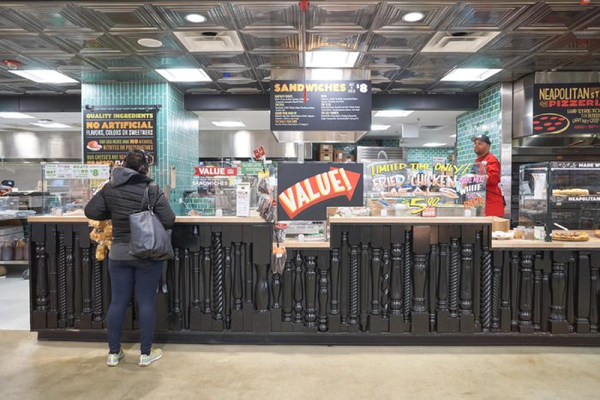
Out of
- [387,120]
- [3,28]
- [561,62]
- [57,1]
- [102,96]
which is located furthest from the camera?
[387,120]

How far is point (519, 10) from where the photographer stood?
3.53 m

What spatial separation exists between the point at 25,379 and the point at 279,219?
2.17m

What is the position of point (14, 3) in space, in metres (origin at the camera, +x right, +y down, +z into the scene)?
(-2.44, -1.67, 3.34)

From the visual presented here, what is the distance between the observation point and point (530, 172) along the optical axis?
3.67 m

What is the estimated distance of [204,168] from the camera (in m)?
3.94

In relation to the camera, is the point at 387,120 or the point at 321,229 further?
the point at 387,120

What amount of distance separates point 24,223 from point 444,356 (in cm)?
691

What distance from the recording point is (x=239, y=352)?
321 centimetres

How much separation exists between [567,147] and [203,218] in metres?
5.62

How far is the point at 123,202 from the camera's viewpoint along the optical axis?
110 inches

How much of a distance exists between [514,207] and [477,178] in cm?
313

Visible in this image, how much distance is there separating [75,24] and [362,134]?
3.81 m

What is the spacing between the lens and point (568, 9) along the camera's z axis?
11.6 ft

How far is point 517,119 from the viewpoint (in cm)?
591

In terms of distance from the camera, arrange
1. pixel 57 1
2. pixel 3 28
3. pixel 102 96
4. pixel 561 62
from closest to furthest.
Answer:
pixel 57 1 < pixel 3 28 < pixel 561 62 < pixel 102 96

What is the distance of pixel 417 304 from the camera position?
3.33 metres

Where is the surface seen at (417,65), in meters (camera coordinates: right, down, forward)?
(1.56, -1.78, 5.18)

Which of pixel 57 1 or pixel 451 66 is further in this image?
pixel 451 66

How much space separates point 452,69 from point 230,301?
4.25 meters

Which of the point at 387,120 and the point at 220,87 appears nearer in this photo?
the point at 220,87

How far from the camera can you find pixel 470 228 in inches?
130

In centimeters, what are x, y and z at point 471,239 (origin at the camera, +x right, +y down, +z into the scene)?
(146, 34, 332)
